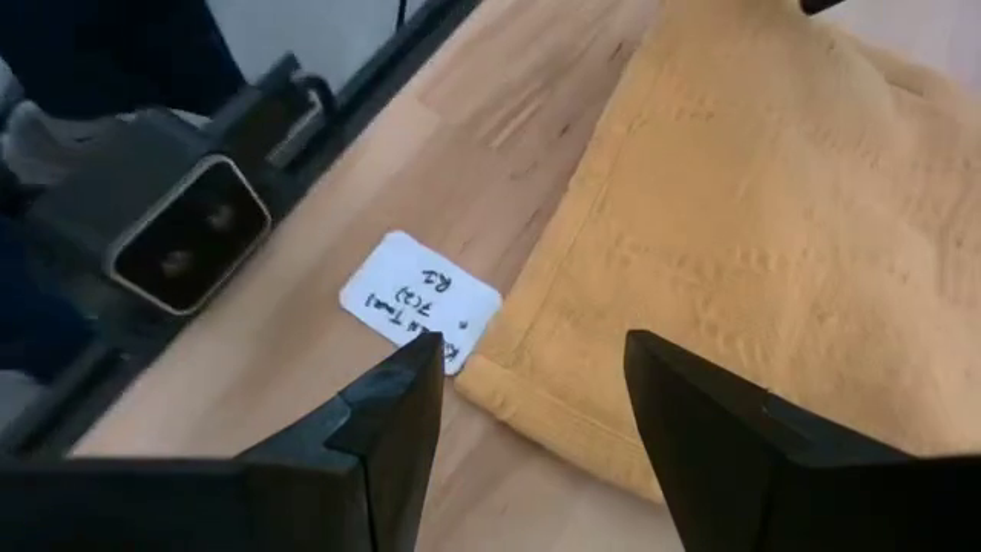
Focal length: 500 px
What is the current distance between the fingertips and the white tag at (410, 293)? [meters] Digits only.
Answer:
0.085
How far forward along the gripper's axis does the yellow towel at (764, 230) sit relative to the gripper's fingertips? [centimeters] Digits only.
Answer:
9.1
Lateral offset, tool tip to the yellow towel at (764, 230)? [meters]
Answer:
0.095 right
